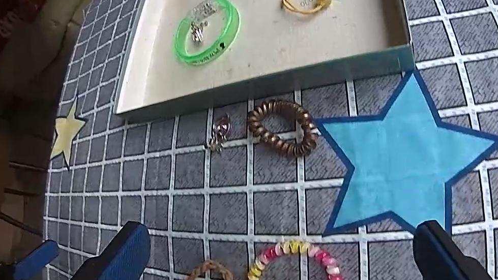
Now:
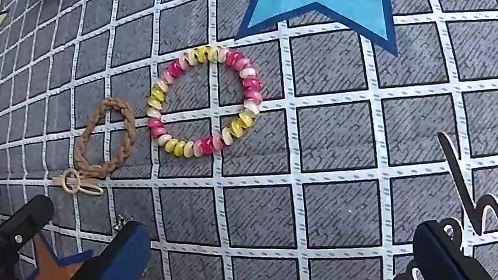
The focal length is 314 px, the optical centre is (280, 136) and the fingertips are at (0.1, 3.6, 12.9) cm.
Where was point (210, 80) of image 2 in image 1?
[301, 267]
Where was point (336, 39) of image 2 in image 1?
[404, 246]
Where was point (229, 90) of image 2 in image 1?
[317, 277]
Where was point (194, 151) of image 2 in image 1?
out of view
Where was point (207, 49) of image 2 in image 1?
[299, 244]
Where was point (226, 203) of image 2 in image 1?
out of view
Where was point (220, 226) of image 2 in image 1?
out of view
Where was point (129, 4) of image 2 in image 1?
[221, 174]
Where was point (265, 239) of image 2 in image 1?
out of view
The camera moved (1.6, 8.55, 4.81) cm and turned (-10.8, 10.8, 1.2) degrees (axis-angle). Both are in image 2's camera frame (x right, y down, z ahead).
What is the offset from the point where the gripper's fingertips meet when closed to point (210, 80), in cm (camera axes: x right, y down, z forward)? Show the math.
In image 1: (301, 267)
Lens distortion: too large to triangulate
Estimated depth ≈ 17.6 cm
Right of the camera = (x − centre x) × depth / focal length = (210 − 280) × 17.6 / 314 = -3.9 cm
Down from the camera = (y − centre y) × depth / focal length = (80 − 136) × 17.6 / 314 = -3.1 cm
Offset = (right, down, depth) − fingertips = (-3.9, -3.1, 17.6) − (0.1, 3.6, 12.9) = (-4.0, -6.7, 4.7) cm
Would the fingertips close on that exact spot? no
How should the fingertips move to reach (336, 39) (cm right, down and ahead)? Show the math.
In image 1: (404, 246)
Lens distortion: too large to triangulate
Estimated depth ≈ 15.8 cm
Right of the camera ≈ 3.0 cm
Down from the camera ≈ -5.1 cm
Offset = (right, down, depth) − fingertips = (3.0, -5.1, 15.8) − (0.1, 3.6, 12.9) = (2.9, -8.7, 2.9) cm
Would the fingertips close on that exact spot? no
